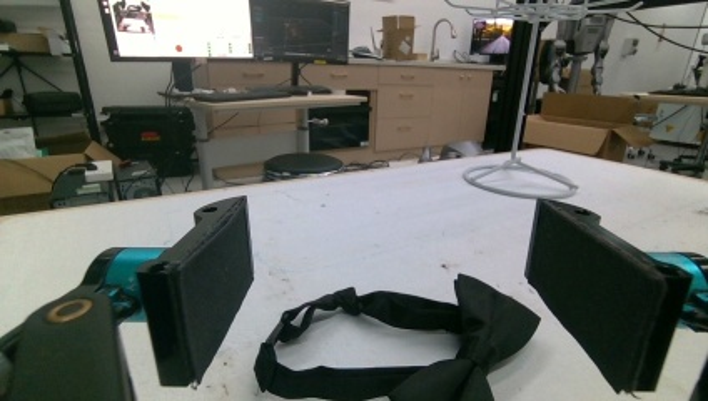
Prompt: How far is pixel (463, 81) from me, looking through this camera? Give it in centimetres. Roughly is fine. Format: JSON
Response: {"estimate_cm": 336}

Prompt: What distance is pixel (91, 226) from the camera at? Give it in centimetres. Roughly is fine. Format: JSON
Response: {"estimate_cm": 32}

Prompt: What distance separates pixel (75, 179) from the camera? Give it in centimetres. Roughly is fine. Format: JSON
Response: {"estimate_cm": 135}

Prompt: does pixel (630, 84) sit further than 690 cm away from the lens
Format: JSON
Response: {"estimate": false}

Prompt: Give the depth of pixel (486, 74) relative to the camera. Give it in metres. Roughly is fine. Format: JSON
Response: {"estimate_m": 3.48}

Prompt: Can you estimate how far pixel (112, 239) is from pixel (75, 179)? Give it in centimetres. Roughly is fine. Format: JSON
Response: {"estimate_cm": 136}

